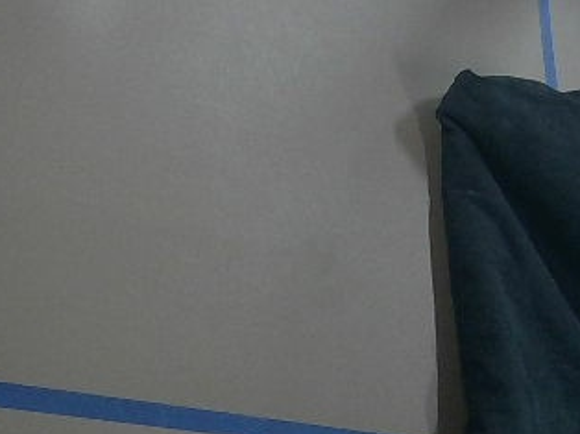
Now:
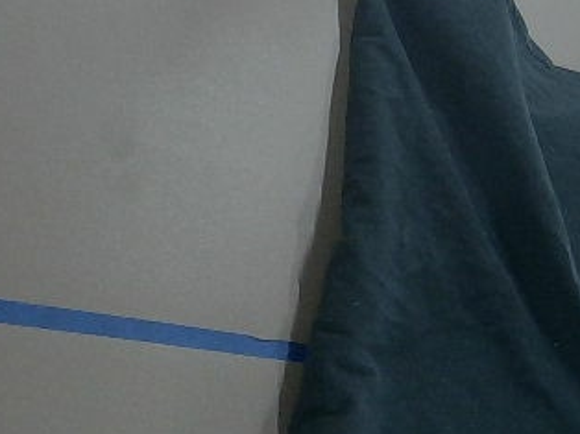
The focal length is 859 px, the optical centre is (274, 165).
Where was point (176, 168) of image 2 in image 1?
[373, 280]
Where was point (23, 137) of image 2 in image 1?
[240, 257]
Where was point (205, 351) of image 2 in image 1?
out of view
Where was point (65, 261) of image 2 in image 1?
[283, 374]
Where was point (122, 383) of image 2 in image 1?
out of view
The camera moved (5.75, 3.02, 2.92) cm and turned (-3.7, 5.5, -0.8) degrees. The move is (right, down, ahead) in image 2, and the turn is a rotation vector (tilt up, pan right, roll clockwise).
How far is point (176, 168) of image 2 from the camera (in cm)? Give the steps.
Same point in image 1: (373, 280)
Lens distortion: small
Without the rotation = (373, 280) rotated by (3.7, -5.5, 0.8) degrees = (289, 224)
Disparity in x = 289 − 176 = 113 px
Pixels from centre = 289 − 274 = 15 px
Depth = (focal length × move right − pixels from centre × move ahead) / disparity = (859 × 5.75 − 15 × 2.92) / 113 = (4939.25 − 43.8) / 113 = 4895.45 / 113 = 43.3 cm
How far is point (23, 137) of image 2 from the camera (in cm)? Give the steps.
Same point in image 1: (240, 257)
Lens distortion: small
Without the rotation = (240, 257) rotated by (3.7, -5.5, 0.8) degrees = (156, 201)
Disparity in x = 156 − 23 = 133 px
Pixels from centre = 156 − 274 = -118 px
Depth = (focal length × move right − pixels from centre × move ahead) / disparity = (859 × 5.75 − (-118) × 2.92) / 133 = (4939.25 − (-344.56)) / 133 = 5283.81 / 133 = 39.7 cm
